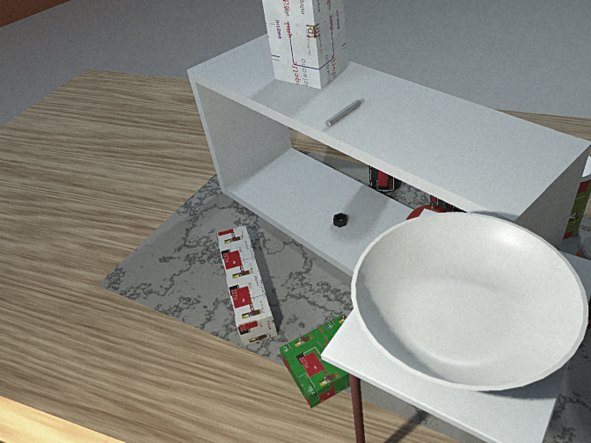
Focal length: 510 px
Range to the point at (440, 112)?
57cm.
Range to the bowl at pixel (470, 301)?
38cm.
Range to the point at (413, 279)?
40cm.
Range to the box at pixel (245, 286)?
65cm.
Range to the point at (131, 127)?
108cm.
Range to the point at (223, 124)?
80cm.
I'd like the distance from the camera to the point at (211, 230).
80cm.
